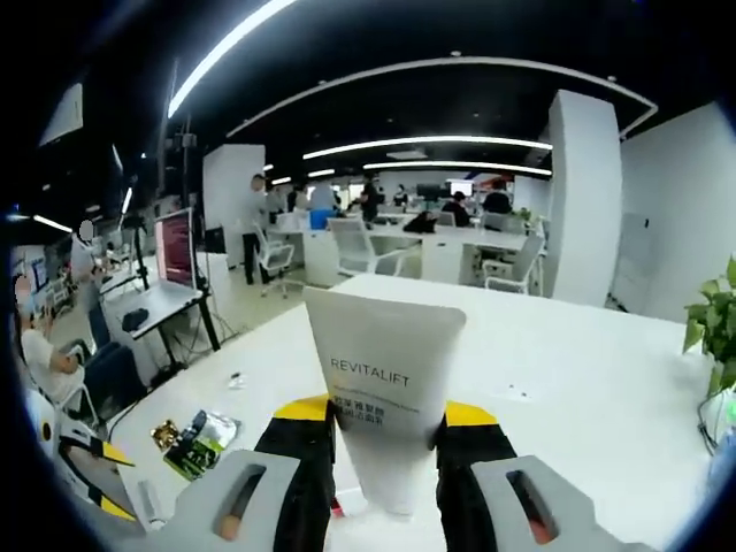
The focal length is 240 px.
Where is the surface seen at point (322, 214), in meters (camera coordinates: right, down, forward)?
(-0.755, -0.923, 2.875)

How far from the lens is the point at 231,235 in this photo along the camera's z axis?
380.7cm

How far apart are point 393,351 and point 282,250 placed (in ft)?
9.46

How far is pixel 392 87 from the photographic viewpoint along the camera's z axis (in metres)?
2.42

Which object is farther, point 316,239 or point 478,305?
point 316,239

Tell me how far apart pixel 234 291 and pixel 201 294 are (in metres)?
2.84

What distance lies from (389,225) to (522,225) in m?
2.08

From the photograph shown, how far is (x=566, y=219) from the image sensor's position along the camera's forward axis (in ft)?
6.13

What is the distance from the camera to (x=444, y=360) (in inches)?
2.74

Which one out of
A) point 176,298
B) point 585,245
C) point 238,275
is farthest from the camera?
point 238,275

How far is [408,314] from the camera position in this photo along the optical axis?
0.07m

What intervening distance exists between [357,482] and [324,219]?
9.660ft

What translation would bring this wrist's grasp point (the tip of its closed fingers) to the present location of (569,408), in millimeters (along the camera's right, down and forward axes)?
(347, 176, 195)

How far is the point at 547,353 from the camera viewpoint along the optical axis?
50.2cm

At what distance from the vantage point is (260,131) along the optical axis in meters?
3.37

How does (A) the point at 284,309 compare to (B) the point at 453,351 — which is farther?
(A) the point at 284,309

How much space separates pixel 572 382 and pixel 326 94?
3.83m

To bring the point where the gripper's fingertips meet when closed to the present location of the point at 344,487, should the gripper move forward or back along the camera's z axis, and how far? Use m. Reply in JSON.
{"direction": "forward", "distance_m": 0.114}

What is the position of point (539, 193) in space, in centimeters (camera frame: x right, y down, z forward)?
(315.2, -190.9, 390.1)

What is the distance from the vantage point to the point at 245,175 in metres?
3.76

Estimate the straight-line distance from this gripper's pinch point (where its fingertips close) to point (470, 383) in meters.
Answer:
0.38

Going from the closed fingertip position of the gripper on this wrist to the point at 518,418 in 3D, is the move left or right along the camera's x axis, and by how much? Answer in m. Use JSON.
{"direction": "right", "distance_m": 0.226}

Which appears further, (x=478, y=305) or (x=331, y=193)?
(x=331, y=193)

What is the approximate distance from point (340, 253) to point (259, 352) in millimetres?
1668

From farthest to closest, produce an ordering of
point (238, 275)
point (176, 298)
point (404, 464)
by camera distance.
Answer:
1. point (238, 275)
2. point (176, 298)
3. point (404, 464)

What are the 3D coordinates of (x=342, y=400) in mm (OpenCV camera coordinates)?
(-16, 44, 88)

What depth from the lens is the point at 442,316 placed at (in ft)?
0.22
